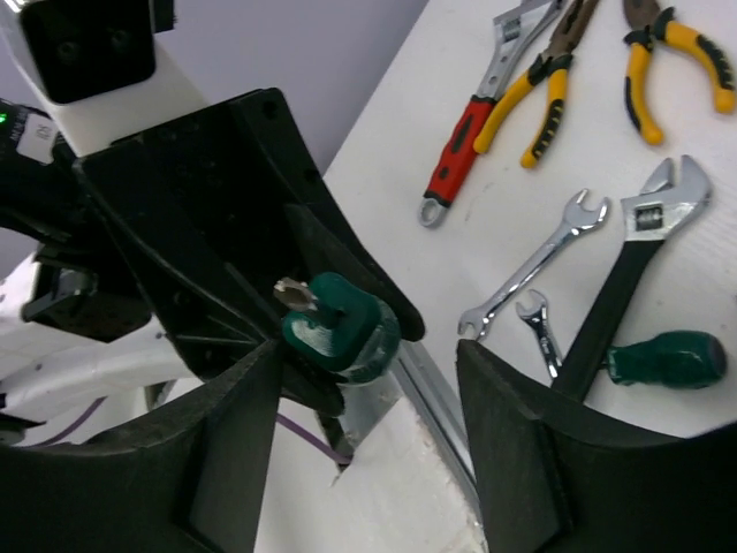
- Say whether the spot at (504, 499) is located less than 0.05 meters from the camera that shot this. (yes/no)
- no
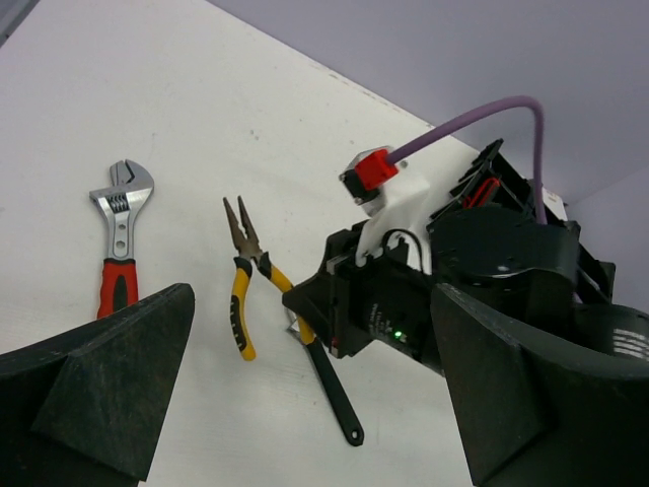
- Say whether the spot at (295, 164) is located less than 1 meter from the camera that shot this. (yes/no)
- yes
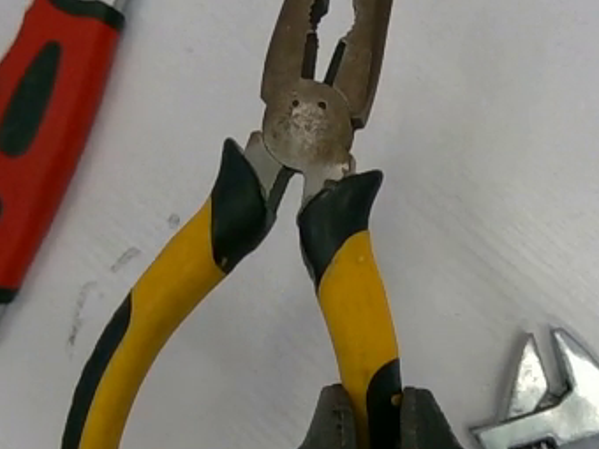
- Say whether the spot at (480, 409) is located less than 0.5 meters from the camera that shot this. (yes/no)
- yes
